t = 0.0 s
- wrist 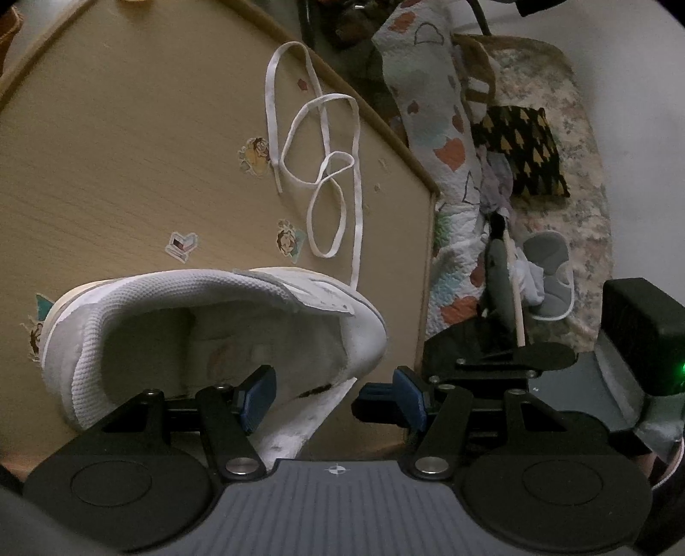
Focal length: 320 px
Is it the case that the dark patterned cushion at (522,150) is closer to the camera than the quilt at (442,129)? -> no
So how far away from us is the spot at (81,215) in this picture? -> 12.8 centimeters
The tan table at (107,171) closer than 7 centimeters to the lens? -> no
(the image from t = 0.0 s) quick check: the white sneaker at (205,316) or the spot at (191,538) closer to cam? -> the spot at (191,538)
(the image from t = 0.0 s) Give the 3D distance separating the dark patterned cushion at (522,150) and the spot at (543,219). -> 28.4 centimeters
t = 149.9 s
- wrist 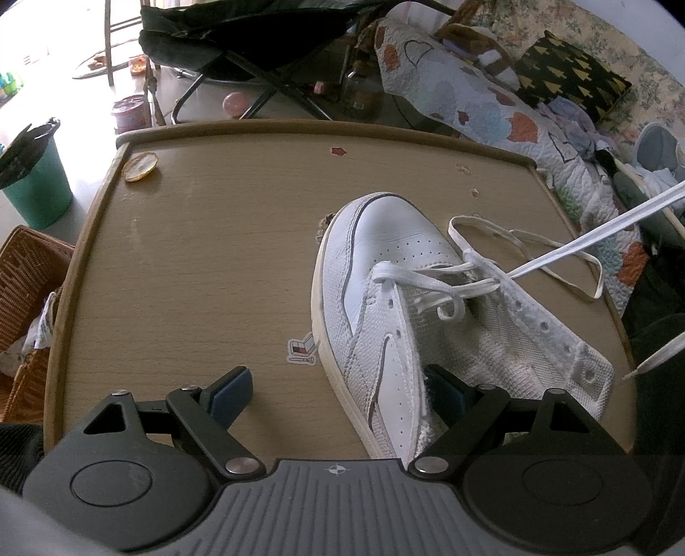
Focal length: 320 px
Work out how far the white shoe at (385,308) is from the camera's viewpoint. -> 12.4 centimeters
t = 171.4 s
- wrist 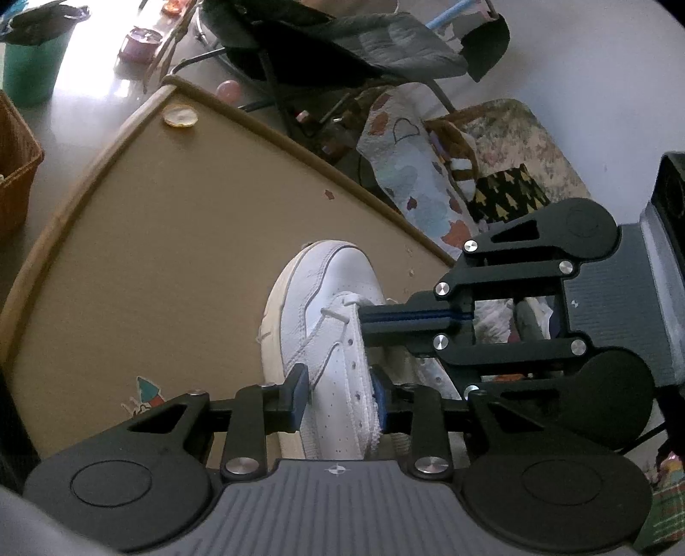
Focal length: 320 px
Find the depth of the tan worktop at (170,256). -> 18.1 centimeters
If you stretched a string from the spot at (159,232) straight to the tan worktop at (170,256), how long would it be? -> 1.9 centimeters
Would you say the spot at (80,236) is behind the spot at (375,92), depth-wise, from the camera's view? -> no
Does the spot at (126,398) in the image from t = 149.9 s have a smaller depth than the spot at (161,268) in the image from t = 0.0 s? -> yes
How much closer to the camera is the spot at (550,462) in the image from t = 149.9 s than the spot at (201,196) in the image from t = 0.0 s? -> 13.7 centimeters
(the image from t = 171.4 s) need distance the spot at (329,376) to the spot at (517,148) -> 155.6 centimeters
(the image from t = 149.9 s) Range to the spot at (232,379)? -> 11.8 centimeters
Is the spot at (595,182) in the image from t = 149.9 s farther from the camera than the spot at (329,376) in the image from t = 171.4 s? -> yes
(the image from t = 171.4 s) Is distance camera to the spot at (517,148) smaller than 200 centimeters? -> yes
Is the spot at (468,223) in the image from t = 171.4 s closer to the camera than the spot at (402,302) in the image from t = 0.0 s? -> no
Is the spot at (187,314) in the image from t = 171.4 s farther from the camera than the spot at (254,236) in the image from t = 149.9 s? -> no
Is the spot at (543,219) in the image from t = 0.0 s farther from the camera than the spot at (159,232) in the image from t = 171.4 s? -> yes
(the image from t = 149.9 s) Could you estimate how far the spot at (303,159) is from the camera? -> 25.5 centimeters
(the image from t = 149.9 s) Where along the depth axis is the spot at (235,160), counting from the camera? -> 24.2 centimeters
